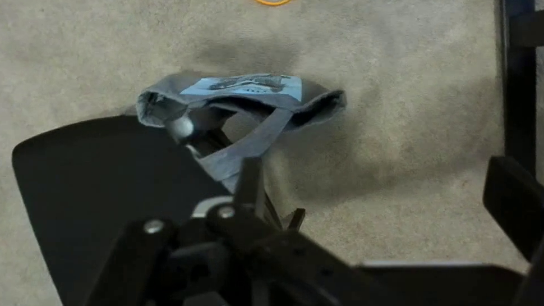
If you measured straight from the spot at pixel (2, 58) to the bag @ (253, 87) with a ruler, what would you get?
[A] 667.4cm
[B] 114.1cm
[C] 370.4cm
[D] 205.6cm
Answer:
[B]
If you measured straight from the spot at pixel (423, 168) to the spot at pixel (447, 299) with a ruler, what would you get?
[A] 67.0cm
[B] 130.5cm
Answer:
[B]
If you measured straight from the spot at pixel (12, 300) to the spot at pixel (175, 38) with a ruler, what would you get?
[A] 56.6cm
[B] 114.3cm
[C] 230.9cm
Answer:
[B]
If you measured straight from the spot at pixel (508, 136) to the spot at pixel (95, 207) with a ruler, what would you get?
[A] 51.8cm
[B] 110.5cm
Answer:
[B]
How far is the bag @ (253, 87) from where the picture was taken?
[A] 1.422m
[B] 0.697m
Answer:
[B]
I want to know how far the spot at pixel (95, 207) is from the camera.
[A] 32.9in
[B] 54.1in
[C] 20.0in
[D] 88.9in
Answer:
[A]
